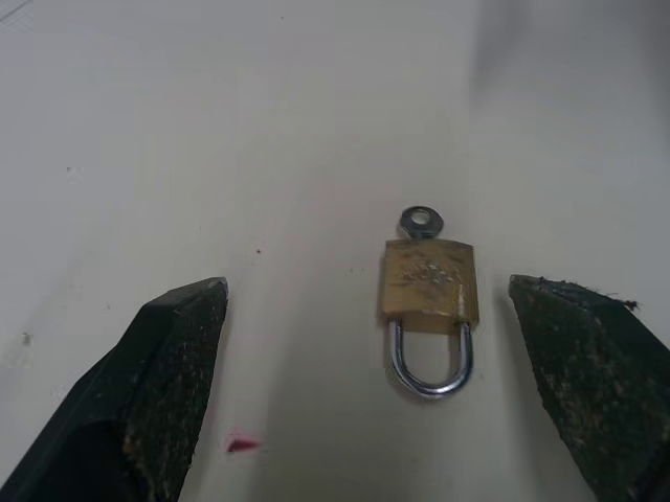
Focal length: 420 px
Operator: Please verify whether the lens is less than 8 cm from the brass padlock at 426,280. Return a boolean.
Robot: false
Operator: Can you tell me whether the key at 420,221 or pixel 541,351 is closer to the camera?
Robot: Pixel 541,351 is closest.
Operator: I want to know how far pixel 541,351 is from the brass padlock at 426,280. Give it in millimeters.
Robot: 30 mm or so.
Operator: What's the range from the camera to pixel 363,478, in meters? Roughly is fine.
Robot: Pixel 363,478 sits about 0.09 m away.
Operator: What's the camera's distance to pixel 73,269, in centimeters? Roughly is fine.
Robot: I'd estimate 13 cm.
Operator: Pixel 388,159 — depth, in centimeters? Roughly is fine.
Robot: 14 cm from the camera.
